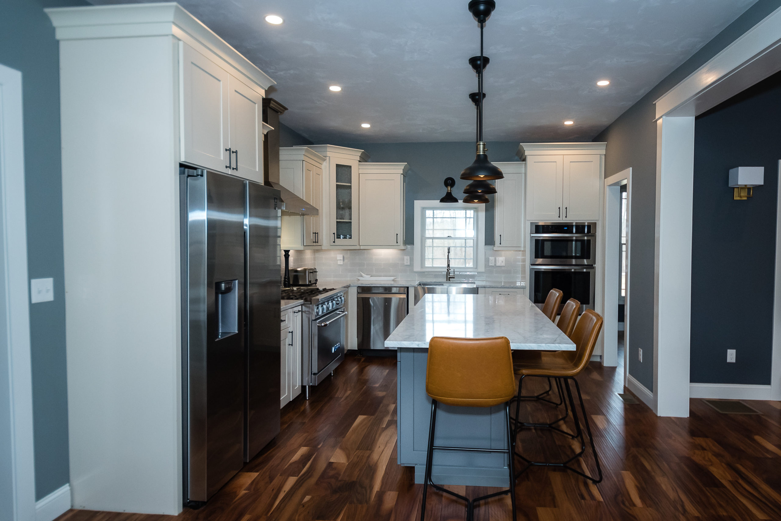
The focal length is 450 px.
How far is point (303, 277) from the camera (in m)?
5.16
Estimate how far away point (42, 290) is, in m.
2.18
